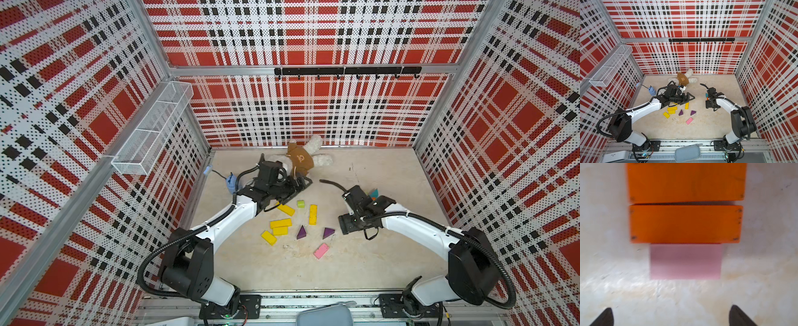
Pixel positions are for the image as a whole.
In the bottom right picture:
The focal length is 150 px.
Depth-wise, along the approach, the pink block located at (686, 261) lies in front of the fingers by 1.7 inches.
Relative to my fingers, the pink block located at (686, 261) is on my right.
